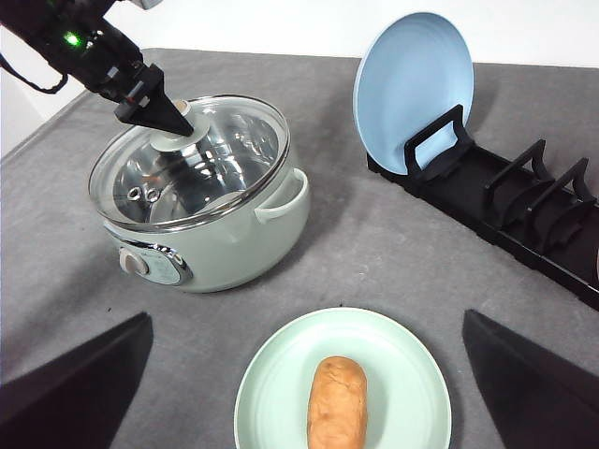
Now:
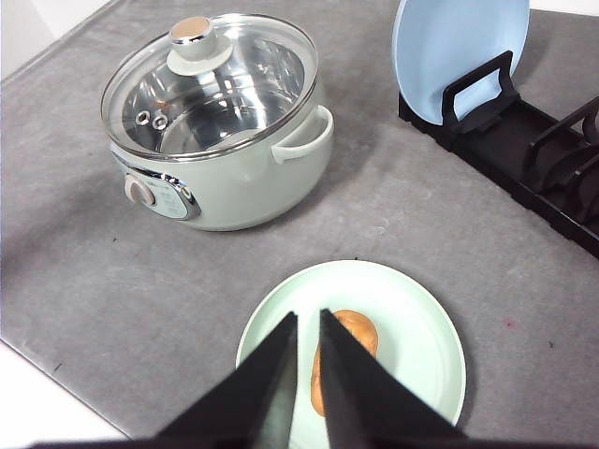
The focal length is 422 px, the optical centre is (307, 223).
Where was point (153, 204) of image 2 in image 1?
[147, 273]
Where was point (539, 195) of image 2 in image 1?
[501, 232]
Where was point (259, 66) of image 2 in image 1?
[236, 136]
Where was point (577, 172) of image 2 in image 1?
[530, 209]
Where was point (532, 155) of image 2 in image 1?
[489, 196]
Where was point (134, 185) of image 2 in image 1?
[128, 257]
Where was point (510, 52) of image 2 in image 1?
[460, 106]
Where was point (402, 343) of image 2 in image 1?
[391, 383]
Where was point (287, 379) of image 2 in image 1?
on the gripper
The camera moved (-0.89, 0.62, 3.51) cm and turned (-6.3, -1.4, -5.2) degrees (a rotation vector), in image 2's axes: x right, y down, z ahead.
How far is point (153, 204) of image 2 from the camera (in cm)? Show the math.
In image 1: (147, 273)
Lens distortion: small
With the camera's turn undone = (147, 273) rotated by (6.3, 1.4, 5.2) degrees = (158, 212)
Parallax in y = 212 - 204 = 8 px, too small to triangulate
Depth ≈ 44.9 cm
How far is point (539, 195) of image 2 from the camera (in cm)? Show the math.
In image 1: (501, 232)
Lens distortion: small
With the camera's turn undone = (501, 232) rotated by (6.3, 1.4, 5.2) degrees = (514, 204)
Parallax in x = 514 - 539 = -25 px
Pixels from centre = 514 - 307 = 207 px
Depth = (focal length × move right - pixels from centre × move ahead) / parallax = (422 × (-0.89) - 207 × 3.51) / (-25) = (-375.58 - 726.57) / (-25) = -1102.15 / (-25) = 44.1 cm
